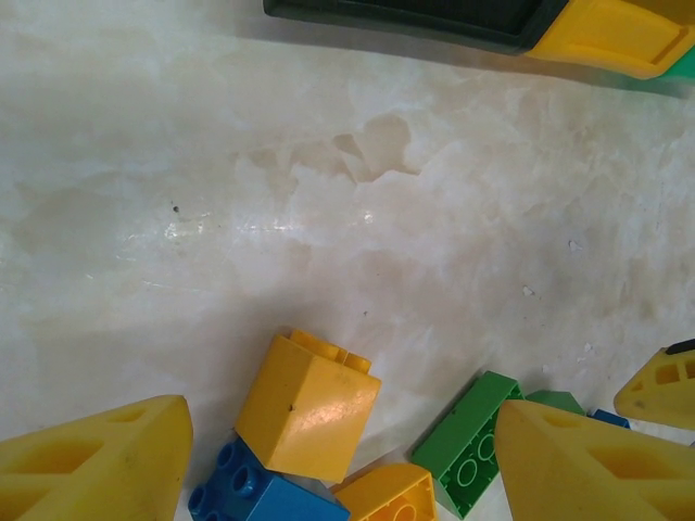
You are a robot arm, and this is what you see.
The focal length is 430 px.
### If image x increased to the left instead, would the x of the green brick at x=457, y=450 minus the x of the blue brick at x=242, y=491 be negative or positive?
negative

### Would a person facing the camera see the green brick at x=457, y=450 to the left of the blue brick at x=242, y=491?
yes

